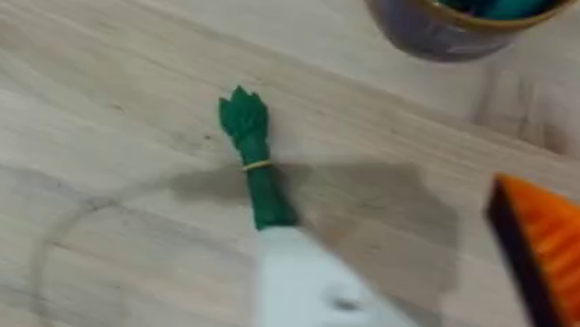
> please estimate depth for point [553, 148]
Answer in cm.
38.1cm
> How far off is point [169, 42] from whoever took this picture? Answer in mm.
388mm
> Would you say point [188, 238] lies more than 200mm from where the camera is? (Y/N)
Y
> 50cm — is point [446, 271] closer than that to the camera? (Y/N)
Y
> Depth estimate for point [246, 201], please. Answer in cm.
37.9cm
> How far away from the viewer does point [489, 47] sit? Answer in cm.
34.5cm
